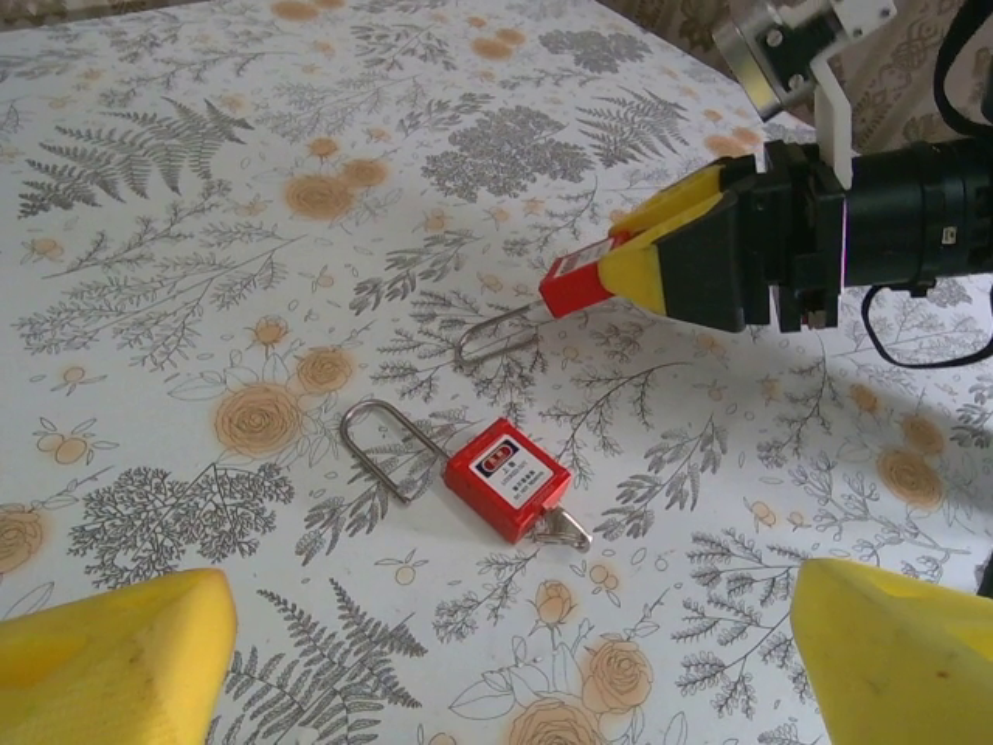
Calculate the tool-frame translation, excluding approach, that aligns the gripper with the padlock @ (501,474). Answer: Left 0.002 meters, then down 0.088 meters.
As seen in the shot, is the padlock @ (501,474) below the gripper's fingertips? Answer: No.
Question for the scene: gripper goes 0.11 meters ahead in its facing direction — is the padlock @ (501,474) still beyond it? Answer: Yes.
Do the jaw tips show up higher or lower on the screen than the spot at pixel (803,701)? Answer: Higher.
